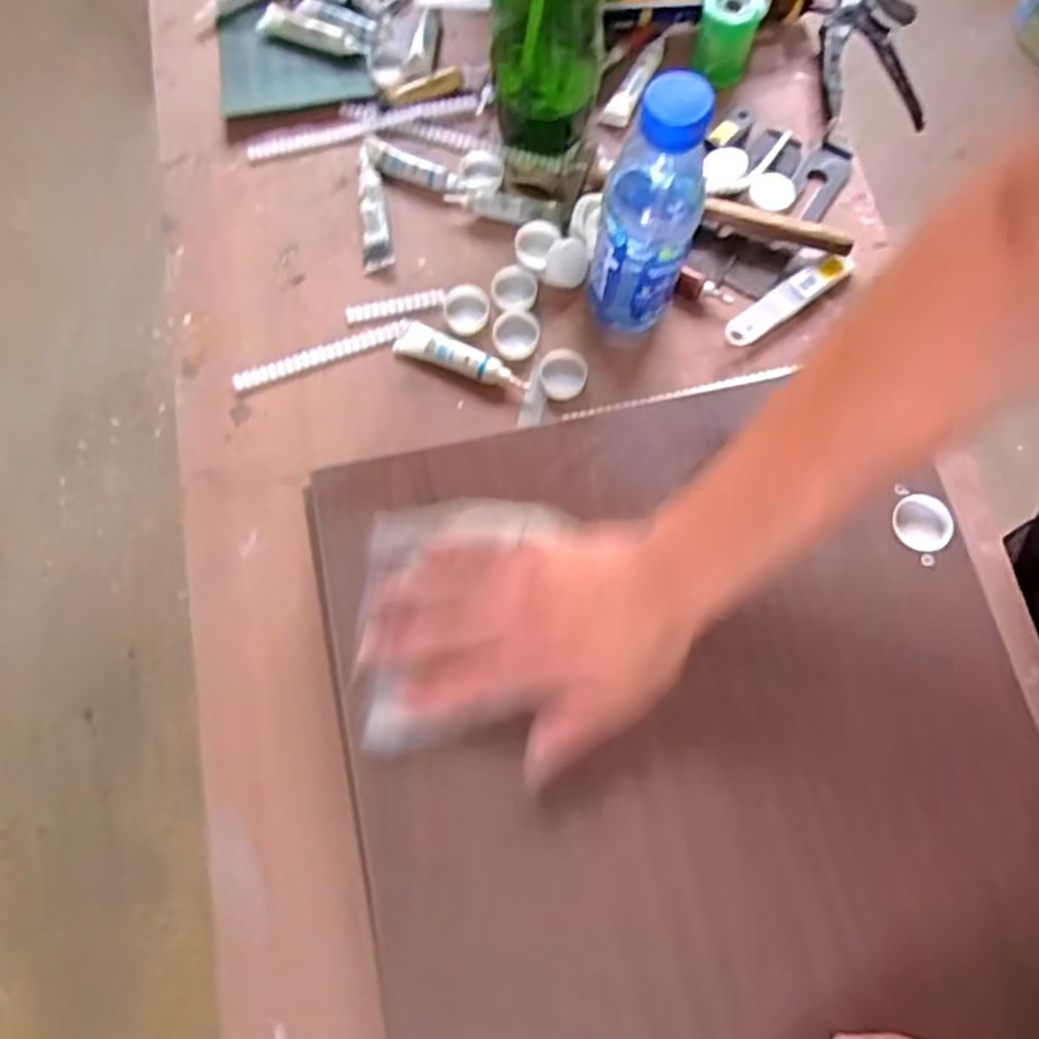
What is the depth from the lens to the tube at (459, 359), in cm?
61.2
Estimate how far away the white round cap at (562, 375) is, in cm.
61.4
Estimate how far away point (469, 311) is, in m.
0.625
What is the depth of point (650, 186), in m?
0.504
